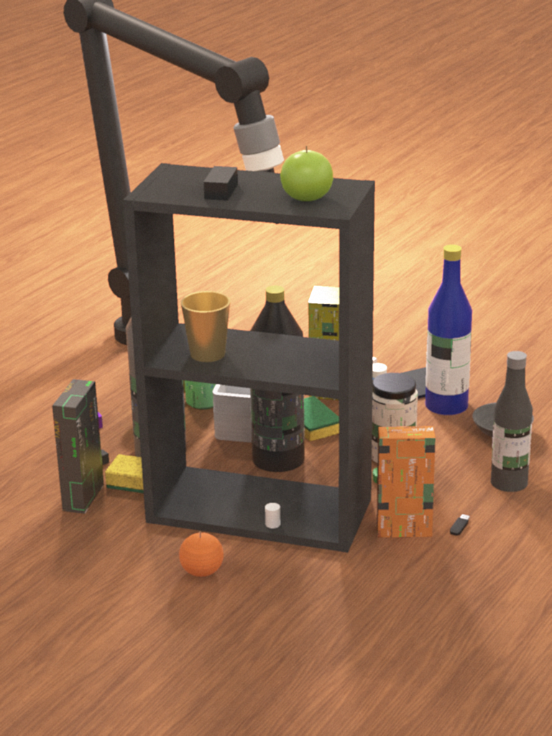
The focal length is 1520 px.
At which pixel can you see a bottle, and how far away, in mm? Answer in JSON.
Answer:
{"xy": [512, 429], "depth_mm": 2384}

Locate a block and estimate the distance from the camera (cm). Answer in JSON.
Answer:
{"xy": [221, 182], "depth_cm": 210.9}

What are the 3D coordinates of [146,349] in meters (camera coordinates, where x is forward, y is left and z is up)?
(2.250, 0.191, 0.027)

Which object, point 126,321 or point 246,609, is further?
point 126,321

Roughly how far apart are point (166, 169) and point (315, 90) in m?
2.209

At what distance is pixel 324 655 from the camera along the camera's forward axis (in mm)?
2076

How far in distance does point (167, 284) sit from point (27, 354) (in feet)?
2.241

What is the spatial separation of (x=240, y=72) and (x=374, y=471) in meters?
0.684

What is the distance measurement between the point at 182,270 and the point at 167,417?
0.916 m

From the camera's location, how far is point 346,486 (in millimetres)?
2241

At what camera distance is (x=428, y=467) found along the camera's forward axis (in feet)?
7.447

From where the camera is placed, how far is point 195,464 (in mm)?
2531

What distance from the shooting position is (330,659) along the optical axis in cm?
206.9

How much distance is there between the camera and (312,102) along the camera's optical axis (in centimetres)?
426.8

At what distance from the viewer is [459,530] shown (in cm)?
232.9

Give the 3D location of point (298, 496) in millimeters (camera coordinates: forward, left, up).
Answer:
(2411, -36, -204)

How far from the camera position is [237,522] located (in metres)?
2.348

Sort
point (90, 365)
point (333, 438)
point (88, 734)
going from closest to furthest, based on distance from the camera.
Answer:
point (88, 734), point (333, 438), point (90, 365)
